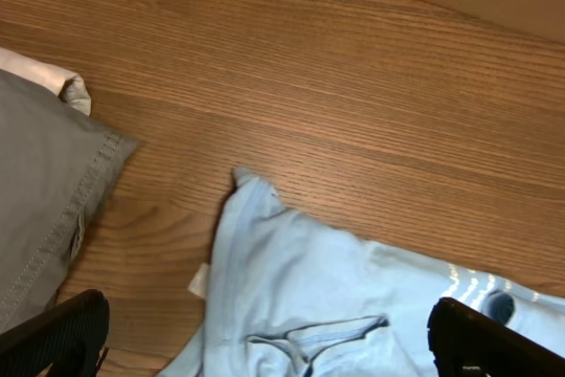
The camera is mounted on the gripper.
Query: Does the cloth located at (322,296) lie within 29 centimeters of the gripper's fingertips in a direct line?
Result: Yes.
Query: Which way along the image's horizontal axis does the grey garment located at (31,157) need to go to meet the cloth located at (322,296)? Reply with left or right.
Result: right
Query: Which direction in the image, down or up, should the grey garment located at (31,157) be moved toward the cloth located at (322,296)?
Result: down
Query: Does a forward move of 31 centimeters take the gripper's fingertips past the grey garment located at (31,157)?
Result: Yes.
